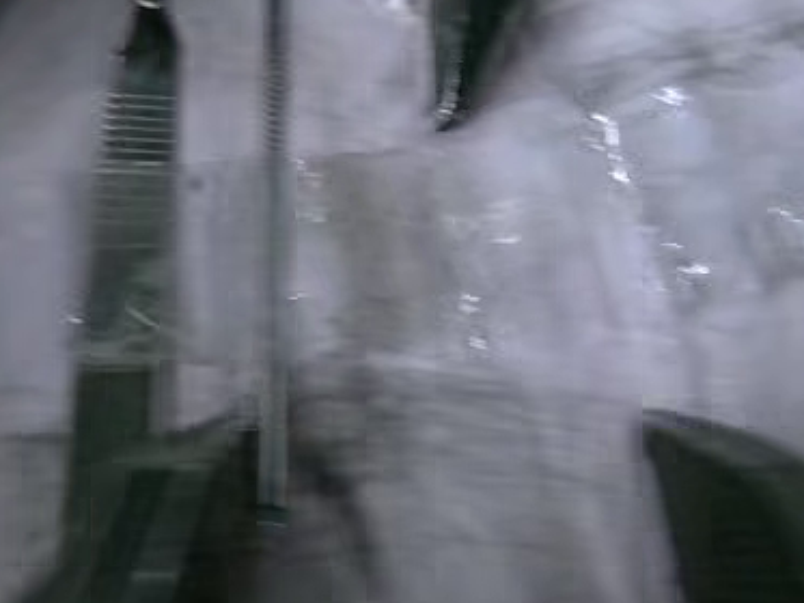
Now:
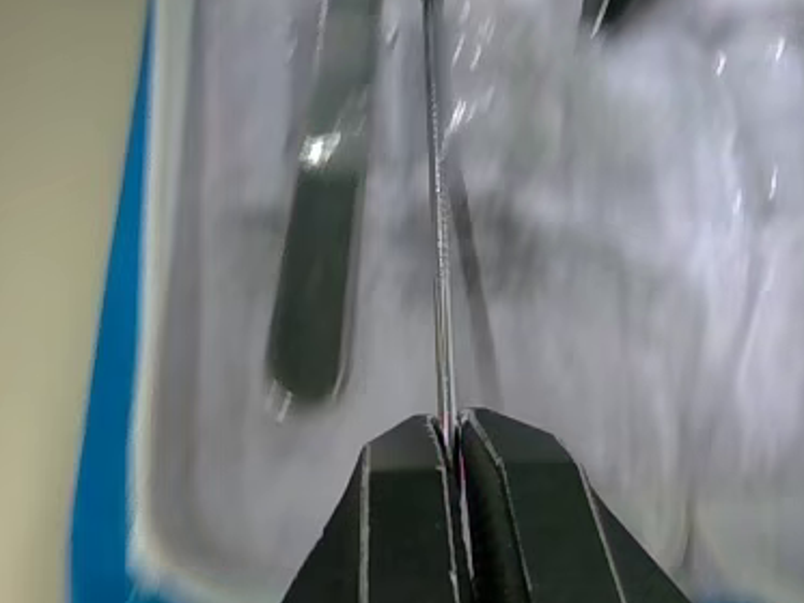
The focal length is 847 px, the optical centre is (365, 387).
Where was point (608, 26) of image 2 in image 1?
[465, 99]
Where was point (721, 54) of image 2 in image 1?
[607, 113]
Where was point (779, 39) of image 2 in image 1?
[673, 85]
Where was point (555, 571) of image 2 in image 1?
on the gripper
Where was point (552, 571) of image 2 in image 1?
on the gripper
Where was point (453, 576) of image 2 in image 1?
on the gripper
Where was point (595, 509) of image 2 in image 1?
on the gripper
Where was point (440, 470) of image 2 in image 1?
on the gripper
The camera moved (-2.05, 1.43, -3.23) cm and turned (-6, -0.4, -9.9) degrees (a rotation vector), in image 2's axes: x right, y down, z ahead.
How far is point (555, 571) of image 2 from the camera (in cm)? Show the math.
Same point in image 1: it moves with the camera, so can't triangulate
Depth ≈ 6.6 cm
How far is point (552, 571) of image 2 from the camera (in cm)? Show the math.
Same point in image 1: it moves with the camera, so can't triangulate
Depth ≈ 6.6 cm
